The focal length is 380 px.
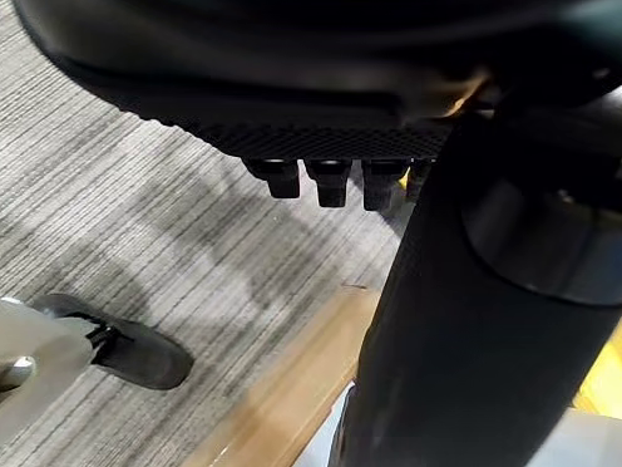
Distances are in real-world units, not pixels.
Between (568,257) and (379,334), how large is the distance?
0.123 feet

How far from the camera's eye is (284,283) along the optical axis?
1.991ft

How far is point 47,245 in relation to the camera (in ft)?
1.789

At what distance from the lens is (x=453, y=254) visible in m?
0.059

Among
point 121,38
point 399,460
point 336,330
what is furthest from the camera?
point 336,330

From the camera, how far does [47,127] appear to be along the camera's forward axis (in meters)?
0.558

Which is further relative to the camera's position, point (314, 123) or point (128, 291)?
point (128, 291)

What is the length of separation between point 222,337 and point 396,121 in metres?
0.564

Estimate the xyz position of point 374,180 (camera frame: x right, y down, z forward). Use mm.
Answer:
(24, -20, 143)

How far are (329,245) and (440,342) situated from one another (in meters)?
0.564

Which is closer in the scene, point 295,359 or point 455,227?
point 455,227

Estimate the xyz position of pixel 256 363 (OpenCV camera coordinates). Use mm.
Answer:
(-80, 196, 592)

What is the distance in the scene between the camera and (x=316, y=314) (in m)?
0.619

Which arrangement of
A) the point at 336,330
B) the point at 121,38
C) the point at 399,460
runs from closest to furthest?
the point at 121,38
the point at 399,460
the point at 336,330

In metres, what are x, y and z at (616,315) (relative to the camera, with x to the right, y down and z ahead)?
(0.050, 0.014, 0.057)

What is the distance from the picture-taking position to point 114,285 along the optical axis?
0.553 metres

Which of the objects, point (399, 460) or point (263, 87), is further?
point (399, 460)

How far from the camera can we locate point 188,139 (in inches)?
22.89

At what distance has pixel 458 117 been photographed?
0.062 m

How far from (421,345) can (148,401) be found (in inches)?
22.75

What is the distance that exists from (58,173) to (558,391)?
629mm

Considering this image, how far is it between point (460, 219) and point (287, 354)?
564mm

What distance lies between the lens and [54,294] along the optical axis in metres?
0.535
